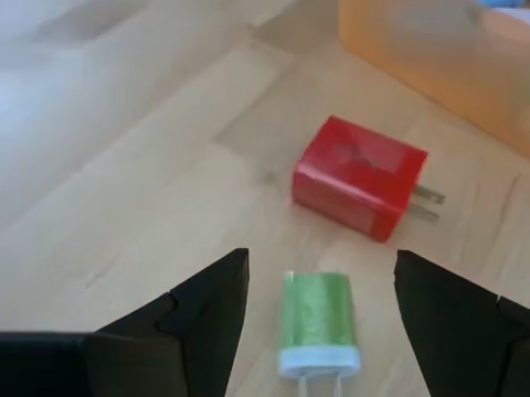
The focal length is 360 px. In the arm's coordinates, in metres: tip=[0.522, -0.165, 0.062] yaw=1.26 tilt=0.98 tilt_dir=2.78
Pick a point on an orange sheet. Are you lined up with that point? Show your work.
Orange sheet: pixel (505, 76)
Where the gripper would land if it went straight down: (308, 300)
Gap right in the picture: about 0.111 m
Gap up in the picture: about 0.123 m
Picture right, in the arm's axes = (cos(yaw), sin(yaw)) = (cos(1.26), sin(1.26)) = (0.306, 0.952)
Picture up, in the arm's axes = (-sin(yaw), cos(yaw)) = (-0.952, 0.306)
Move = gap right * picture right + gap up * picture up = 0.111 * (0.306, 0.952) + 0.123 * (-0.952, 0.306) = (-0.083, 0.143) m
Target = tip + move = (0.522, -0.165) + (-0.083, 0.143) = (0.439, -0.022) m
Distance to move = sqrt((-0.083)^2 + 0.143^2) = 0.165 m
Lined up (within 0.02 m)? 0.165 >= 0.02, so no
